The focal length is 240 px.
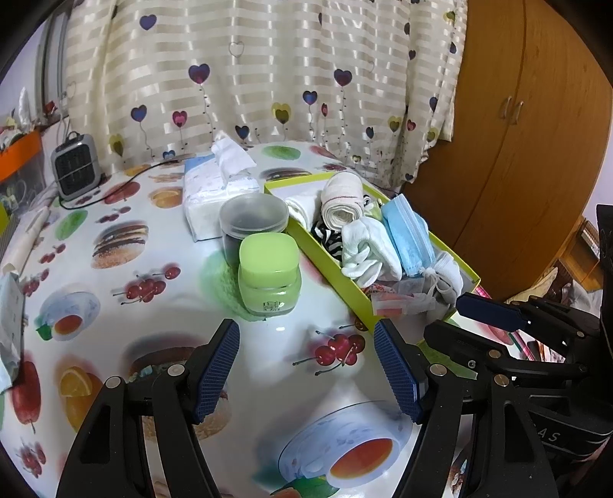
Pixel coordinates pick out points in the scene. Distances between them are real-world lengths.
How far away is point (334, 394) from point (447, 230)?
1019 mm

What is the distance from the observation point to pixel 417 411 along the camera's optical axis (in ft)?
0.201

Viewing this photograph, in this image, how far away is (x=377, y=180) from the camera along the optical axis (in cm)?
95.2

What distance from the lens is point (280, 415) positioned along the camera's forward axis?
0.149m

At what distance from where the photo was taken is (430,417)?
0.050 m

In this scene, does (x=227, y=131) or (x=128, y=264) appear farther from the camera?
(x=227, y=131)

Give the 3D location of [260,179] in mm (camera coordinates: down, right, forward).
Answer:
(-147, -82, 407)

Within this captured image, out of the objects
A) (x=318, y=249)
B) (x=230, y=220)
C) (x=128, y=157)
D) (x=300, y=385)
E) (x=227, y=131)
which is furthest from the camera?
(x=227, y=131)

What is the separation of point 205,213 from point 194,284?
80mm

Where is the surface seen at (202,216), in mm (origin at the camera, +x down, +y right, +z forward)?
(-49, -117, 245)

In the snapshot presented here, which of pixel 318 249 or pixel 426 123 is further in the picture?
pixel 426 123

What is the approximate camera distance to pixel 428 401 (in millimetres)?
61

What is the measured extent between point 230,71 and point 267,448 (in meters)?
0.751

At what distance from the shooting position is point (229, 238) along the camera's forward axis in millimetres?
215

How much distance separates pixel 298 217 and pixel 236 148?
0.448ft

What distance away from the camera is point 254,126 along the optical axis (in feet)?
2.051

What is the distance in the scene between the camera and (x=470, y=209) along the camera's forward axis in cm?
79.6

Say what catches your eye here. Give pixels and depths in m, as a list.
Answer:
- striped cream heart-print curtain [268,76]: 0.529 m
- glossy fruit-print tablecloth [115,306]: 0.186 m
